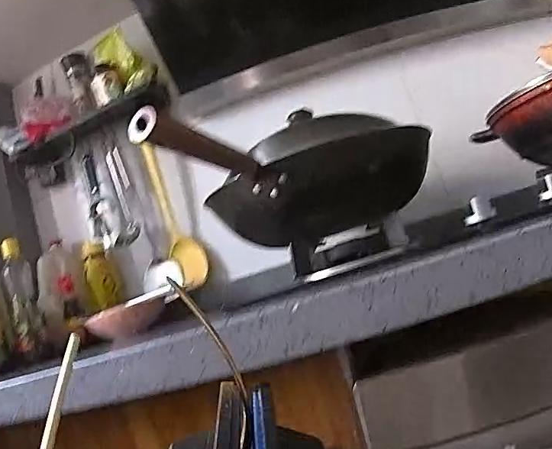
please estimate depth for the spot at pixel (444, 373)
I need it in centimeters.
About 36.8 centimeters

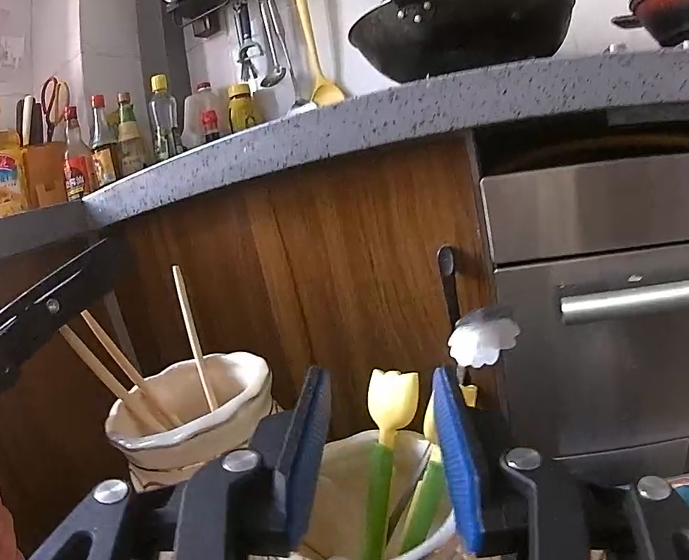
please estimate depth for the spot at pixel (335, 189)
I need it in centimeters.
About 38.2 centimeters

